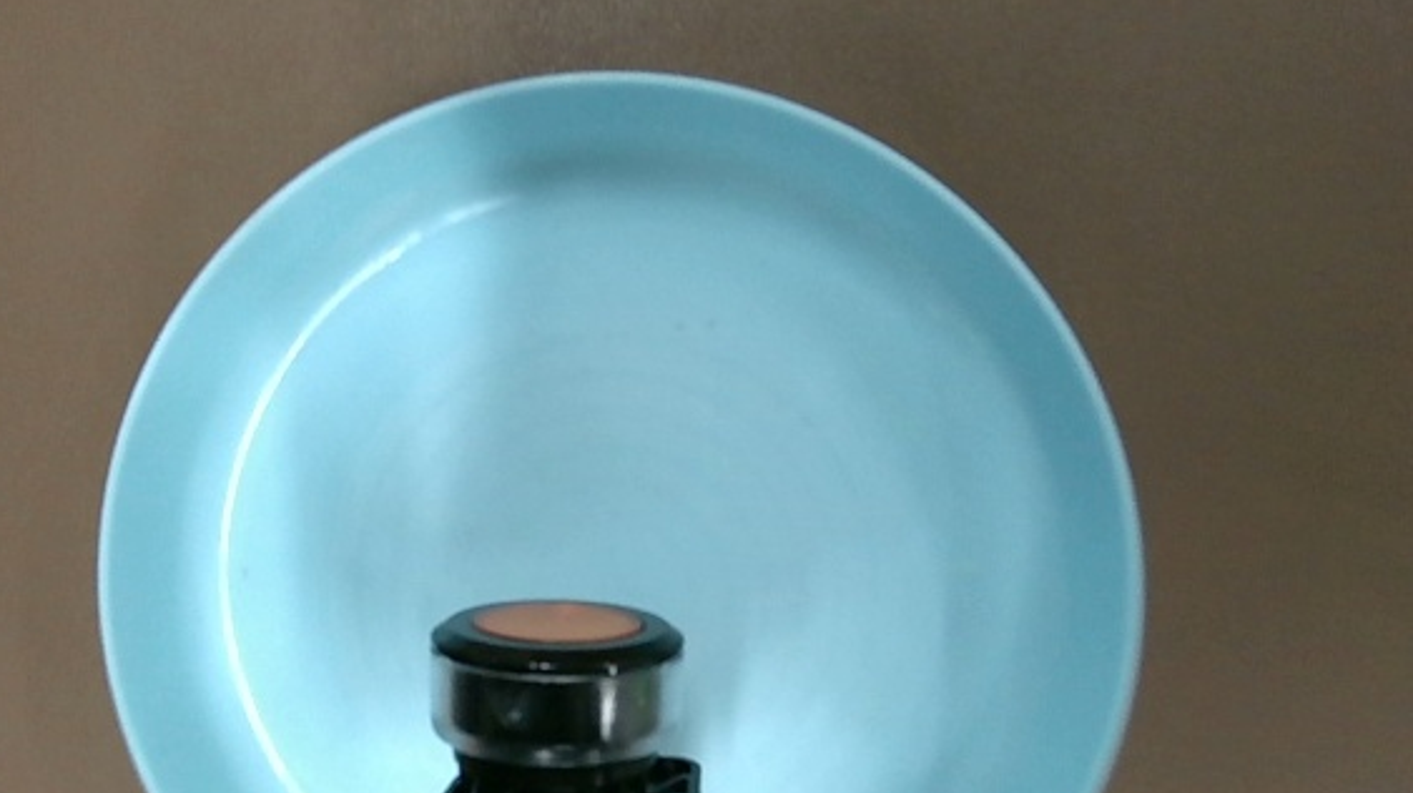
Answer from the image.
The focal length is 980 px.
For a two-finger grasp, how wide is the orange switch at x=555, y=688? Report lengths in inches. 1.2
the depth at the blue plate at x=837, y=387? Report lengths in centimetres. 17.9
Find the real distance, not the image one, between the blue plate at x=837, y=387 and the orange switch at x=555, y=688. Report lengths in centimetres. 8.7
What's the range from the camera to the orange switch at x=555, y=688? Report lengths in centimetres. 12.3
